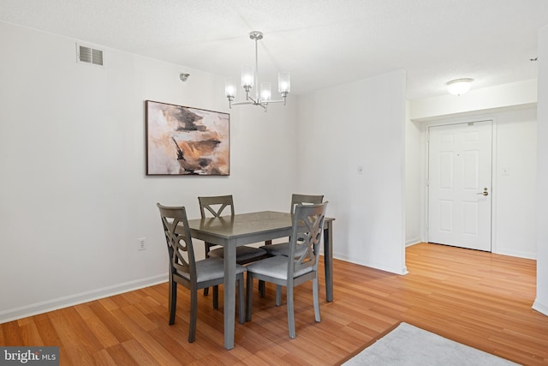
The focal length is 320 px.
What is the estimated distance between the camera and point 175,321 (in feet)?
8.38

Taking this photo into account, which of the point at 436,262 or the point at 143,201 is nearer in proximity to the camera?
the point at 143,201

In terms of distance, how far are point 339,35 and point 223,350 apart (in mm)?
2728

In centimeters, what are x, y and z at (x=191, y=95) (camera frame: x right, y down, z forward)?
(-98, -103, 375)

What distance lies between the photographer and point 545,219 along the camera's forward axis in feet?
8.77

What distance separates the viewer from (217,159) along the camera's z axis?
3953 mm

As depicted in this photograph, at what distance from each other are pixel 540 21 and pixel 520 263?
312cm

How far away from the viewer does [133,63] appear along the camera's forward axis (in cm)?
329

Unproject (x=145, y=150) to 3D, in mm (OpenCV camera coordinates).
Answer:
(-1359, -346, 3369)

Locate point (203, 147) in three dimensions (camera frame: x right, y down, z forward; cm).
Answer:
(-85, -42, 382)

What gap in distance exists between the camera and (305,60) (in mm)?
3498

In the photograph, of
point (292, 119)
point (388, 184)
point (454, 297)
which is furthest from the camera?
point (292, 119)

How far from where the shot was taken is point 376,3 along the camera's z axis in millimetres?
2338

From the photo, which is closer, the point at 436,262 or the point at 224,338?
the point at 224,338

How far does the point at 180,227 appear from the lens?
7.46ft

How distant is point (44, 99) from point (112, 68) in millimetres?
686

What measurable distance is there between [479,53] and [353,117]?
5.03 feet

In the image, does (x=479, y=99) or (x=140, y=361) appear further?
(x=479, y=99)

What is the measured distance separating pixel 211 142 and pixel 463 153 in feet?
13.1

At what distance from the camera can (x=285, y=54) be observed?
3320 mm

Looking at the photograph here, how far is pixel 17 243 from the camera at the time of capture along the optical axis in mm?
2643

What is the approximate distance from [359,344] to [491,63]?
3357 millimetres

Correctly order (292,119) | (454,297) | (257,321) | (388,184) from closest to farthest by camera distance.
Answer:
(257,321) → (454,297) → (388,184) → (292,119)
